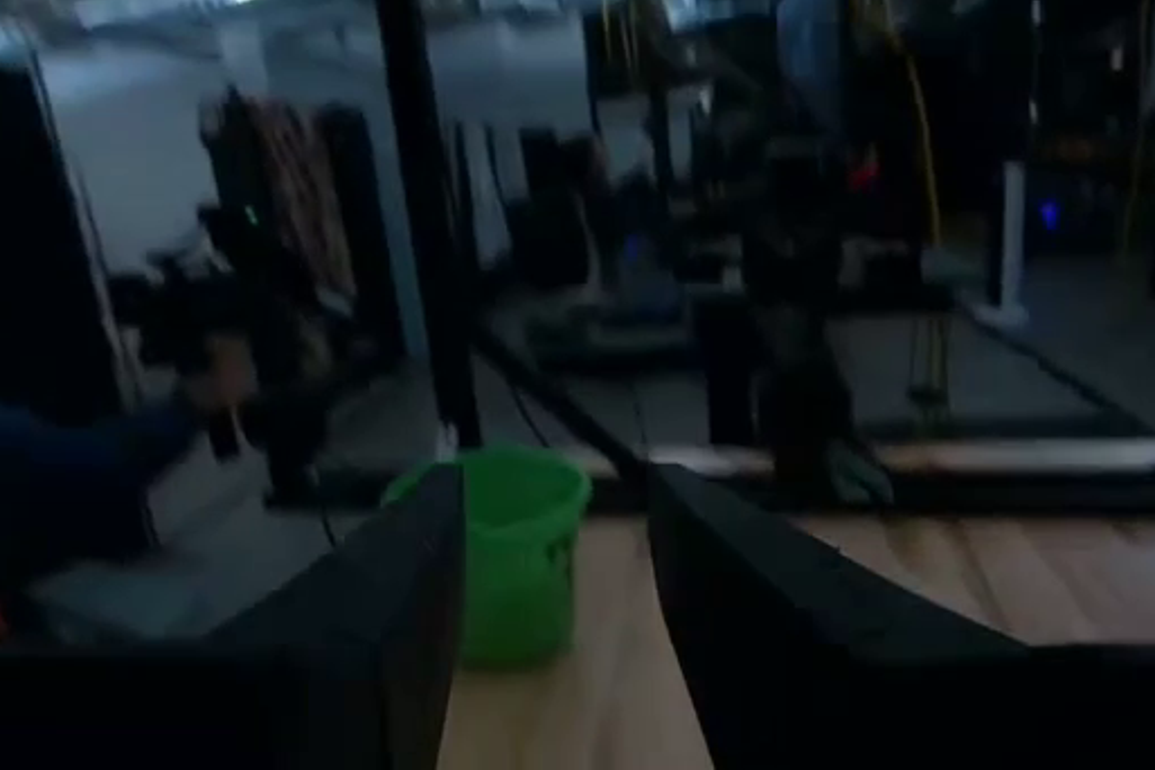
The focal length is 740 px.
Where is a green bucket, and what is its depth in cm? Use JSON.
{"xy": [525, 489], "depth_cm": 64.5}
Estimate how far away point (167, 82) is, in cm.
324.2
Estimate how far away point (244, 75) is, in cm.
349.0
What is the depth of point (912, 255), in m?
0.571
